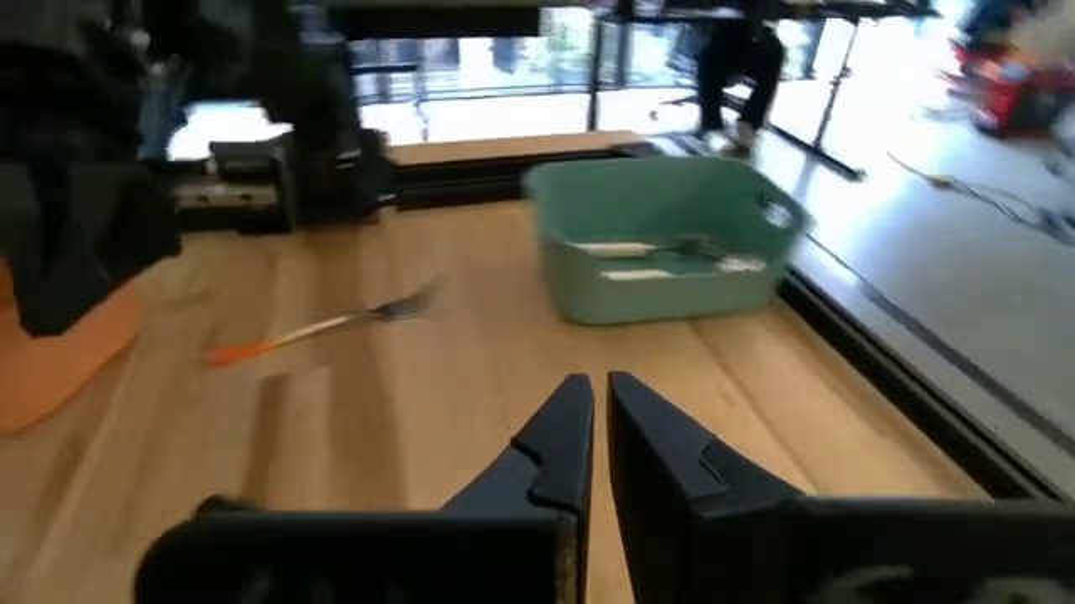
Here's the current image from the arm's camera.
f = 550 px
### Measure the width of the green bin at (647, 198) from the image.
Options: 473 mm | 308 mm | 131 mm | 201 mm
201 mm

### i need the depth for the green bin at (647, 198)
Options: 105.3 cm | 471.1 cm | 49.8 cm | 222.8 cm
49.8 cm

